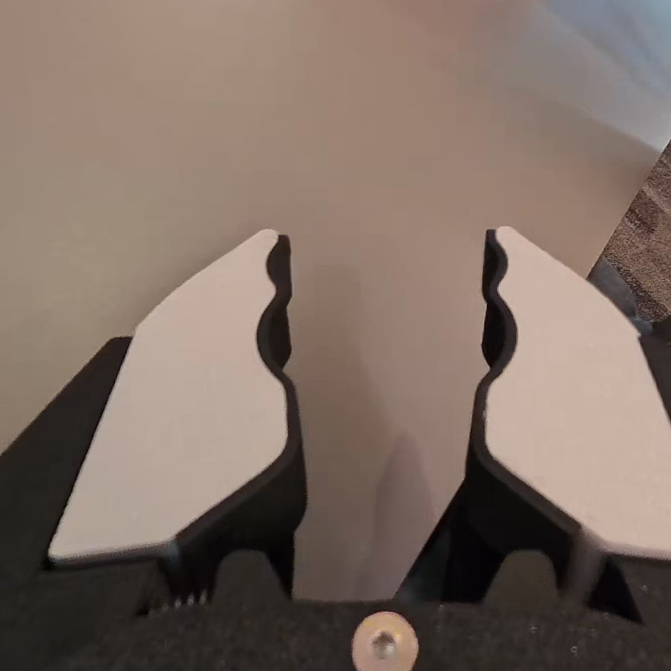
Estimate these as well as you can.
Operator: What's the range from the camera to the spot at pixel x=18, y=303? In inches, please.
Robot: about 6.4 inches
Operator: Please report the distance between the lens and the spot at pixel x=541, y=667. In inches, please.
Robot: about 2.0 inches
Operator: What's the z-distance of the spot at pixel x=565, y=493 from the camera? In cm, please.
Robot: about 6.7 centimetres
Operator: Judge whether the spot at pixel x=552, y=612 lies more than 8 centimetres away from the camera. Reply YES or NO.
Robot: NO
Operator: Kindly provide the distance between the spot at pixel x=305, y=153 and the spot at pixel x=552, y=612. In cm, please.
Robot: about 19.8 centimetres
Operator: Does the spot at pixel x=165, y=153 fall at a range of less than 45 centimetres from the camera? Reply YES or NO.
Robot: YES
